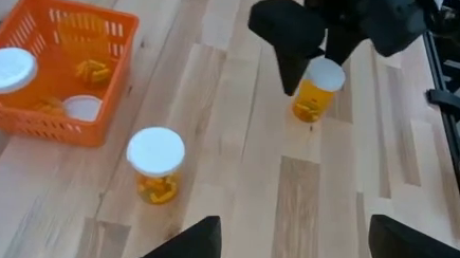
Imagine arms parked at each side of the frame. Which arm, left or right, would need to stretch more to reach the pill bottle seen at <155, 150>?
right

Nudge the pill bottle seen at <155, 150> a little rightward in the picture: are the round white cap seen at <325, 72> and the pill bottle seen at <155, 150> then further apart or closer together?
closer together

If someone slid the round white cap seen at <325, 72> farther out on the gripper's same side, would it move left or right as seen by the camera?
right

